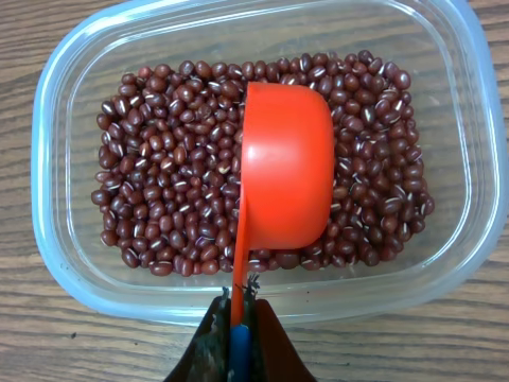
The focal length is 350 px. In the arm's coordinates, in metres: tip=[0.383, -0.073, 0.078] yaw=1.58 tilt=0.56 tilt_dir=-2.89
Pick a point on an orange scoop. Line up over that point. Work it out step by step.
Orange scoop: at (286, 158)
Spot straight below the gripper: (274, 276)
Error right in the picture ≈ 0.009 m
Error up in the picture ≈ 0.044 m
Picture right, in the arm's axes = (cos(yaw), sin(yaw)) = (cos(1.58), sin(1.58)) = (-0.009, 1.000)
Picture up, in the arm's axes = (-sin(yaw), cos(yaw)) = (-1.000, -0.009)
Move = error right · picture right + error up · picture up = 0.009 · (-0.009, 1.000) + 0.044 · (-1.000, -0.009) = (-0.044, 0.009) m
New position = tip + move = (0.383, -0.073) + (-0.044, 0.009) = (0.339, -0.064) m
Length of the move = √((-0.044)² + 0.009²) = 0.045 m
Already lined up (within 0.02 m)? 0.045 ≥ 0.02, so no
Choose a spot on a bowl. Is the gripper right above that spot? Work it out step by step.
Bowl: at (423, 35)
Spot straight below the gripper: (274, 276)
Error right in the picture ≈ 0.077 m
Error up in the picture ≈ 0.124 m
Picture right, in the arm's axes = (cos(yaw), sin(yaw)) = (cos(1.58), sin(1.58)) = (-0.009, 1.000)
Picture up, in the arm's axes = (-sin(yaw), cos(yaw)) = (-1.000, -0.009)
Move = error right · picture right + error up · picture up = 0.077 · (-0.009, 1.000) + 0.124 · (-1.000, -0.009) = (-0.125, 0.076) m
New position = tip + move = (0.383, -0.073) + (-0.125, 0.076) = (0.258, 0.003) m
Length of the move = √((-0.125)² + 0.076²) = 0.146 m
Lined up (within 0.02 m)? 0.146 ≥ 0.02, so no
